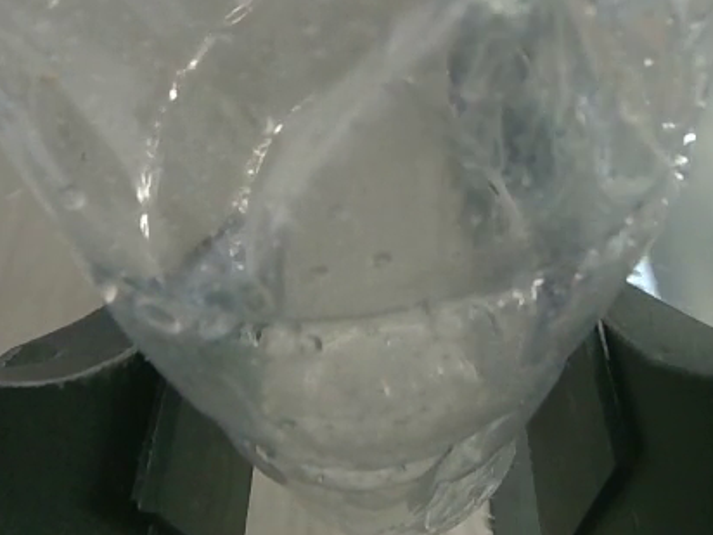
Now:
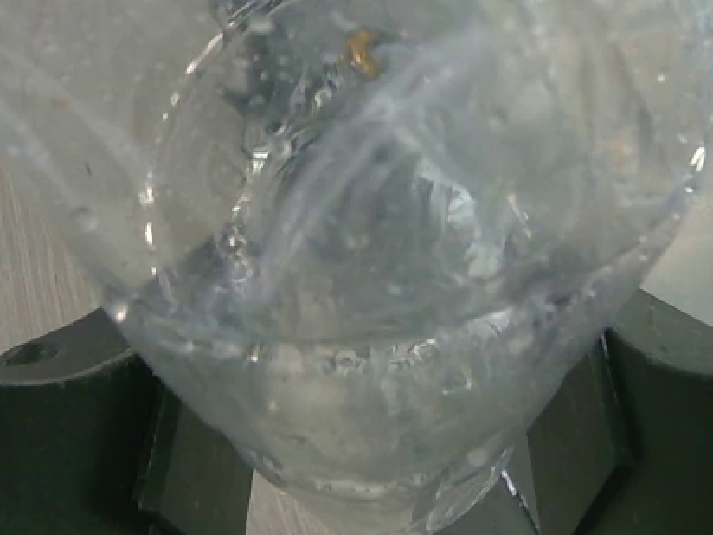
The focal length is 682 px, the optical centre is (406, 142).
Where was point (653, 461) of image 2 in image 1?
on the gripper
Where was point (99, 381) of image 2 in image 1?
on the gripper
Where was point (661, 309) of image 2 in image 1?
on the gripper
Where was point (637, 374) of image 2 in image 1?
on the gripper
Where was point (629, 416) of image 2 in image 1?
on the gripper
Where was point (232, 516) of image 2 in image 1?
on the gripper
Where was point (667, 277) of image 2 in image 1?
out of view
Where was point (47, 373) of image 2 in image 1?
on the gripper
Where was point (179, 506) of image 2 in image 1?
on the gripper
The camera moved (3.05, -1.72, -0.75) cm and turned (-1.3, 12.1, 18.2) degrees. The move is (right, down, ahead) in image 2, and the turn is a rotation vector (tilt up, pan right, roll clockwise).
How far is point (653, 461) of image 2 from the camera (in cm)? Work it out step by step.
Same point in image 1: it moves with the camera, so can't triangulate
Estimated depth ≈ 6.5 cm
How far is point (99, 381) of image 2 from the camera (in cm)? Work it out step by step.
Same point in image 1: it moves with the camera, so can't triangulate
Estimated depth ≈ 6.2 cm
